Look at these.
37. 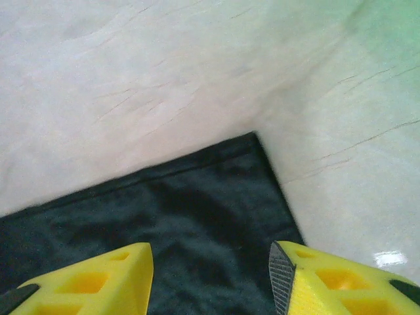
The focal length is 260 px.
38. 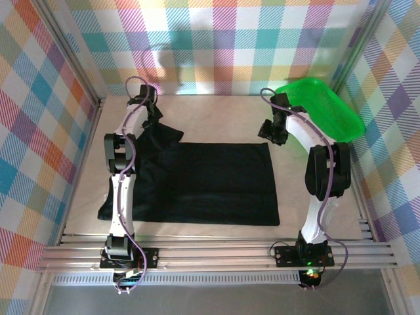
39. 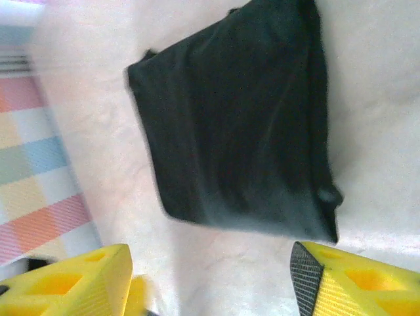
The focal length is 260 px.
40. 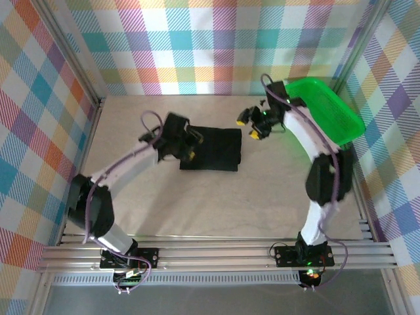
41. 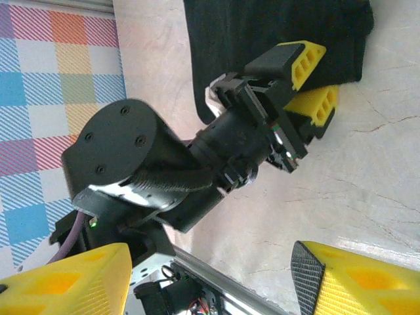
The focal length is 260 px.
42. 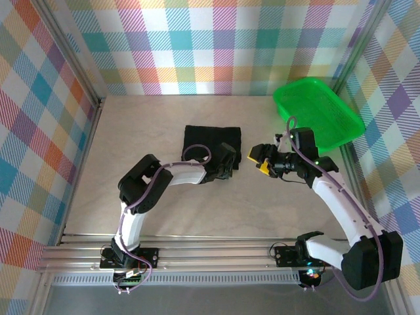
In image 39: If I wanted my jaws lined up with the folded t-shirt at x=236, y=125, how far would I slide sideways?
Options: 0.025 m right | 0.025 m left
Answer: 0.025 m right
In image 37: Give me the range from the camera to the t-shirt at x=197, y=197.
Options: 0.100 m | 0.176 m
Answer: 0.176 m
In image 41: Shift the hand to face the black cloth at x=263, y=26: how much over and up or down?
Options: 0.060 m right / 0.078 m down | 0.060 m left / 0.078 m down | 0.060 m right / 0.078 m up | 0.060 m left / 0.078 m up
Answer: 0.060 m right / 0.078 m up
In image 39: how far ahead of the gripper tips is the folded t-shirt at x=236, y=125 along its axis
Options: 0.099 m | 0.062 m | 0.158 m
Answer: 0.158 m
